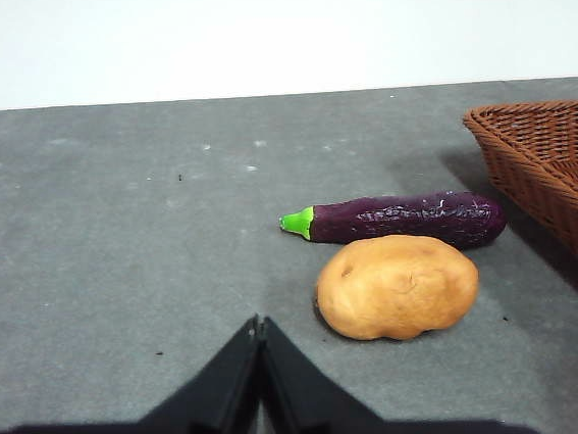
**Question:** gripper right or left of the basket at pixel (540,174)? Answer in JSON.
**Answer:** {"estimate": "left"}

**Question:** is the gripper right of the eggplant? Answer in JSON.
**Answer:** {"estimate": false}

